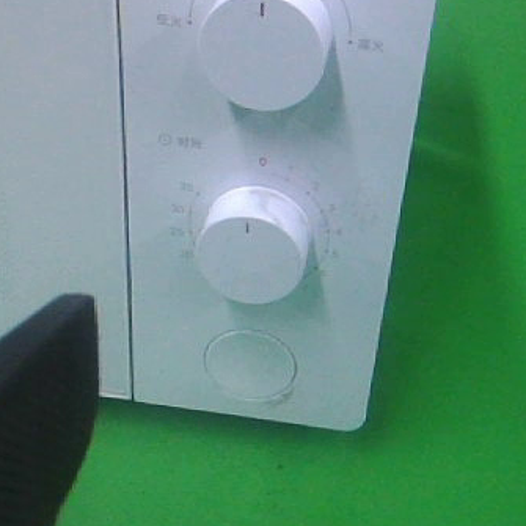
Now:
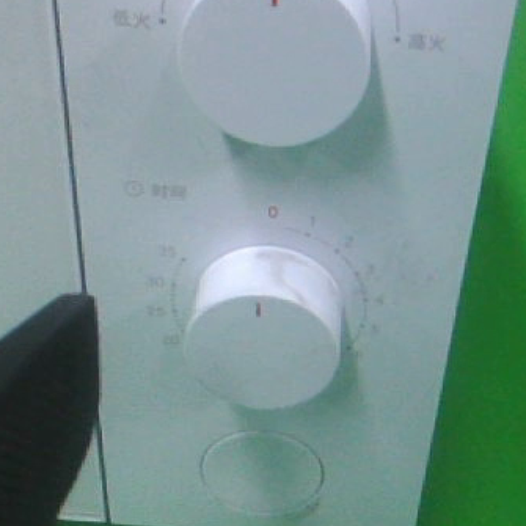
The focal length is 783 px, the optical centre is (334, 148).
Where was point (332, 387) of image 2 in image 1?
[303, 298]
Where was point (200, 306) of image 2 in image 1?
[207, 225]
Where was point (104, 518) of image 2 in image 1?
[130, 396]
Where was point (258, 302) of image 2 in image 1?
[247, 222]
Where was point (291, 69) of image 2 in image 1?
[272, 59]
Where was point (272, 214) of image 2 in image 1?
[262, 163]
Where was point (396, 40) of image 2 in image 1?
[349, 42]
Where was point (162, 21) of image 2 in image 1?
[189, 22]
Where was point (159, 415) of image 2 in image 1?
[176, 312]
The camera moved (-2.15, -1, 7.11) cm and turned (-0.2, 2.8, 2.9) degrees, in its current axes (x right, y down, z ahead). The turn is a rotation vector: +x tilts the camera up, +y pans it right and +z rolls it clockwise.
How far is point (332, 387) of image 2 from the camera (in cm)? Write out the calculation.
Match in image 1: (303, 298)
Lens distortion: small
With the camera's turn undone = (303, 298) rotated by (0.2, -2.8, -2.9) degrees = (272, 298)
Disparity in y = 298 - 387 = -89 px
Pixels from centre = 298 - 148 = 150 px
Depth = (focal length · move down - pixels from centre · move ahead) / disparity = (783 · (-1) - 150 · 7.11) / (-89) = (-783 - 1066.5) / (-89) = -1849.5 / (-89) = 20.8 cm
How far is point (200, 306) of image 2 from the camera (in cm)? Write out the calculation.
Match in image 1: (207, 225)
Lens distortion: small
With the camera's turn undone = (207, 225) rotated by (0.2, -2.8, -2.9) degrees = (171, 230)
Disparity in y = 230 - 306 = -76 px
Pixels from centre = 230 - 148 = 82 px
Depth = (focal length · move down - pixels from centre · move ahead) / disparity = (783 · (-1) - 82 · 7.11) / (-76) = (-783 - 583.02) / (-76) = -1366.02 / (-76) = 18.0 cm
